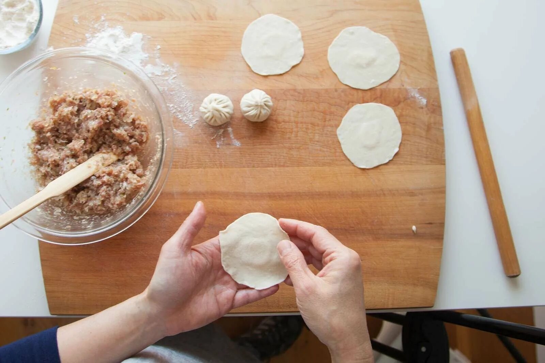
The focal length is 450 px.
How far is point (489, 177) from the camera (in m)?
0.63
